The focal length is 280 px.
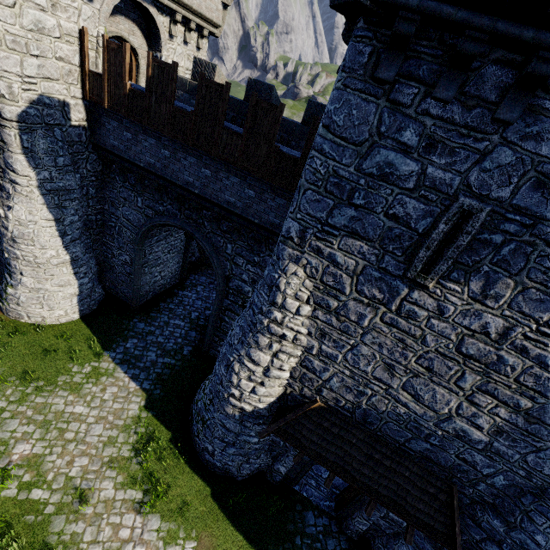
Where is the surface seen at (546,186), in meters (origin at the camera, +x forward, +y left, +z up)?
(4.54, -4.49, 1.46)

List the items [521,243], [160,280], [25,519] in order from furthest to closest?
[160,280]
[25,519]
[521,243]

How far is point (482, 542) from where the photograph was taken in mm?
7551

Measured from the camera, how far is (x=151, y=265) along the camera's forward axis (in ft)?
51.0

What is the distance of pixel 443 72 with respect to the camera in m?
4.40

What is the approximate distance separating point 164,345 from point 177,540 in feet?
26.0

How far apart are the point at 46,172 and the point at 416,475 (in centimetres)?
1625

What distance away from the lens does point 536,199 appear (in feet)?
15.3

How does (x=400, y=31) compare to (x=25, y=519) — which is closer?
(x=400, y=31)

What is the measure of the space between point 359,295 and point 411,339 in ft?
5.21

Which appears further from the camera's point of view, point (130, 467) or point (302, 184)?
point (130, 467)

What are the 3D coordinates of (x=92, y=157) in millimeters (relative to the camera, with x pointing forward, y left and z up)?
(12117, 8047, 5169)

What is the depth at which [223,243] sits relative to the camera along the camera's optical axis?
11.7m

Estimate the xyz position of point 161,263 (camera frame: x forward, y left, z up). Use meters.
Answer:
(16.31, 6.70, 0.69)

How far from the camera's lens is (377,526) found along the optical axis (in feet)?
32.4

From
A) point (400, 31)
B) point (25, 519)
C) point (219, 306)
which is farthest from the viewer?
point (219, 306)

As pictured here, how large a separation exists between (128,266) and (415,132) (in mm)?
14456

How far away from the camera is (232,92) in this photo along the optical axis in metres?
78.8

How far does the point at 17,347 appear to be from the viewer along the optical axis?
1214cm

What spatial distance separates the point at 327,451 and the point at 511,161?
8367 mm

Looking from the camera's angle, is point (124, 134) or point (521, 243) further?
point (124, 134)

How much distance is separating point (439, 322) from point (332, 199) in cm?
363

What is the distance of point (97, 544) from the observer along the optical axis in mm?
8234
